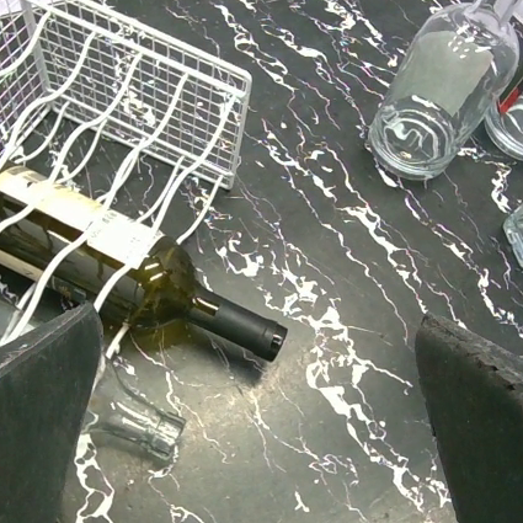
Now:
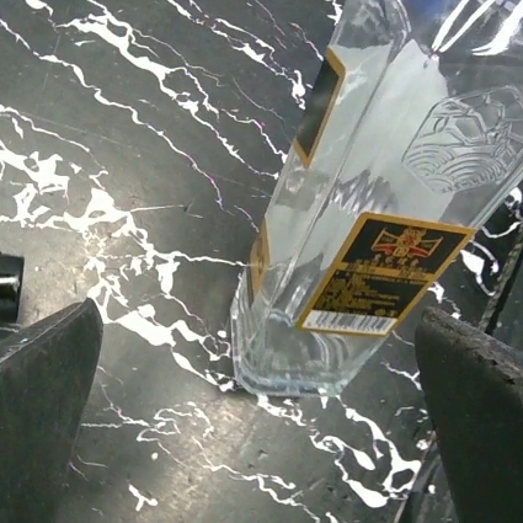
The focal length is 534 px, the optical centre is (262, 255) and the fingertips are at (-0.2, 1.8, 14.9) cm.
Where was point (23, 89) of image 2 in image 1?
[308, 239]
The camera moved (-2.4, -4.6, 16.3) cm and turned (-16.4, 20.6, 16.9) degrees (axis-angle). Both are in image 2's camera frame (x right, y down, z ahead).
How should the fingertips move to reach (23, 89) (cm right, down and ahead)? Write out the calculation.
Match in image 1: (308, 239)
Lens distortion: small
Corrected for the turn = (308, 239) rotated by (16.4, -20.6, -16.9) degrees = (79, 93)
Disparity in x = 79 − 23 = 56 px
Pixels from centre = 79 − 262 = -183 px
Depth = (focal length × move right − pixels from centre × move ahead) / disparity = (534 × (-2.4) − (-183) × 16.3) / 56 = (-1281.6 − (-2982.9)) / 56 = 1701.3 / 56 = 30.4 cm
Right of the camera = (x − centre x) × depth / focal length = (23 − 262) × 30.4 / 534 = -13.6 cm
Down from the camera = (y − centre y) × depth / focal length = (89 − 255) × 30.4 / 534 = -9.5 cm
From the fingertips = (right, down, depth) − fingertips = (-13.6, -9.5, 30.4) − (-0.2, 1.8, 14.9) = (-13.4, -11.3, 15.5) cm
Between the fingers? no
